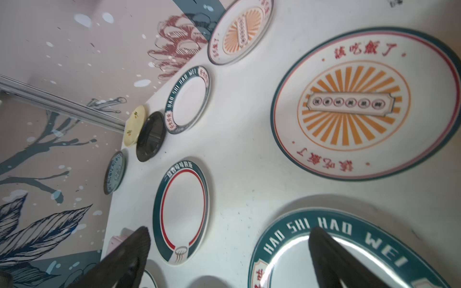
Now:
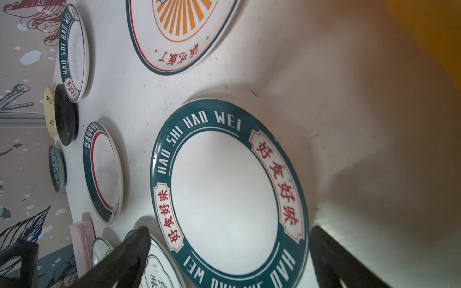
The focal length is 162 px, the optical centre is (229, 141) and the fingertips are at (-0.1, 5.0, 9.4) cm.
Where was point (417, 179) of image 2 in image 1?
out of view
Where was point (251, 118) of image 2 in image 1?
[426, 267]
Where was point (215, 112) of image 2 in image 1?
[367, 234]
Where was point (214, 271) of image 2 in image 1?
out of view
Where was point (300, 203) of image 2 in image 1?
out of view
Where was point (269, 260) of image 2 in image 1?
out of view
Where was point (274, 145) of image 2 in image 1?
out of view
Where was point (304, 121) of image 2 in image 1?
out of view
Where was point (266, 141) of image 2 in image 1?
out of view
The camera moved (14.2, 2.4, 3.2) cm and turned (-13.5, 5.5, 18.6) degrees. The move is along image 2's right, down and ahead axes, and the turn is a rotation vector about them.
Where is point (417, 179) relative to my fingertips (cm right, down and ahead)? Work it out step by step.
Match in image 1: out of view, so can't triangulate
Depth by eye ≈ 8.6 cm
Right of the camera = (x - centre x) * depth / focal length = (417 - 229) * 8.6 / 162 = 10.0 cm
Down from the camera = (y - centre y) * depth / focal length = (179 - 141) * 8.6 / 162 = 2.0 cm
Offset = (right, down, depth) - fingertips = (10.0, 2.0, 8.6) - (-0.1, 5.0, 9.4) = (10.1, -3.0, -0.8) cm
Would closing now pinch that exact spot? no
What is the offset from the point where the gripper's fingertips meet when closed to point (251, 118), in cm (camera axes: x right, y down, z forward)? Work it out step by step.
Match in image 1: (426, 267)
Lens distortion: small
With the camera's turn undone = (426, 267) rotated by (13.5, -5.5, -18.6) degrees = (395, 155)
Disparity in x = 395 - 251 = 144 px
Pixels from centre = 395 - 229 = 166 px
Depth = (focal length * move right - pixels from centre * move ahead) / disparity = (162 * 14.2 - 166 * 3.2) / 144 = (2300.4 - 531.2) / 144 = 1769.2 / 144 = 12.3 cm
Right of the camera = (x - centre x) * depth / focal length = (251 - 229) * 12.3 / 162 = 1.7 cm
Down from the camera = (y - centre y) * depth / focal length = (118 - 141) * 12.3 / 162 = -1.7 cm
Offset = (right, down, depth) - fingertips = (1.7, -1.7, 12.3) - (-0.1, 5.0, 9.4) = (1.8, -6.7, 2.9) cm
Would closing now pinch that exact spot? no
